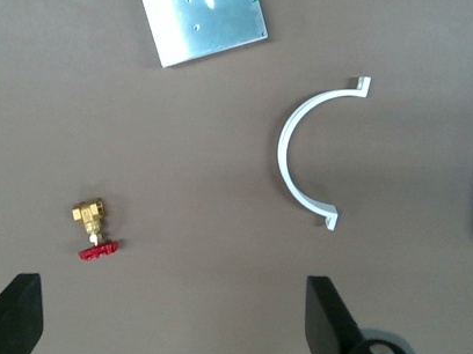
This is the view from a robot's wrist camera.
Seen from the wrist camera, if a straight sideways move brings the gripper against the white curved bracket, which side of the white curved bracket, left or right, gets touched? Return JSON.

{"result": "left"}

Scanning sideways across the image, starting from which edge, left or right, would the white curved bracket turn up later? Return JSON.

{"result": "left"}

